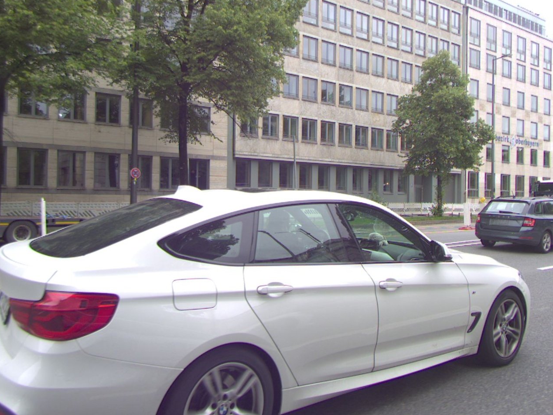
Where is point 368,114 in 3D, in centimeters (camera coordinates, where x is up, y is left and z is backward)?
(747, -765, -3640)

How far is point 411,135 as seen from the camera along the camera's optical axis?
114 feet

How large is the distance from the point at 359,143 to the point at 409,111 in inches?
196

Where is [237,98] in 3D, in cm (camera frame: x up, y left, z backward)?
(401, 149, -1623)

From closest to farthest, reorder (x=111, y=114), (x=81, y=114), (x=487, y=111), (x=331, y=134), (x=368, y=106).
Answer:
(x=81, y=114), (x=111, y=114), (x=331, y=134), (x=368, y=106), (x=487, y=111)

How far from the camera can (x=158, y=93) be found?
59.2ft

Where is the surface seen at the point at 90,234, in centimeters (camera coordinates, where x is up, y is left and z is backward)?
(-13, 92, -206)

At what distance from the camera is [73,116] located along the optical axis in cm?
2744

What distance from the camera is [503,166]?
49097mm

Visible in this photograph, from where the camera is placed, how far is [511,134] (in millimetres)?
49879

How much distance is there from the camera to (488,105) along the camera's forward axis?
154ft

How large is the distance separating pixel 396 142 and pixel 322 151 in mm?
8649

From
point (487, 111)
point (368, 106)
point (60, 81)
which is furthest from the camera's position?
point (487, 111)

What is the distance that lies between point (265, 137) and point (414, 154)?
12143 millimetres

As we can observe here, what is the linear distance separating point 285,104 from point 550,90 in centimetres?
4109

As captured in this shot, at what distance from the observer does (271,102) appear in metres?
30.6

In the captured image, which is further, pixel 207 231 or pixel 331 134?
pixel 331 134

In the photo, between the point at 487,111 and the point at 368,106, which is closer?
the point at 368,106

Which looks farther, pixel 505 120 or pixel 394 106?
pixel 505 120

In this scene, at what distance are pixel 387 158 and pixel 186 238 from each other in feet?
120

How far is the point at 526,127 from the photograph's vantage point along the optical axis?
51734 millimetres

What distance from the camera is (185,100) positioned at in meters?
22.1

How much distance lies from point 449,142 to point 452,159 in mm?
1896
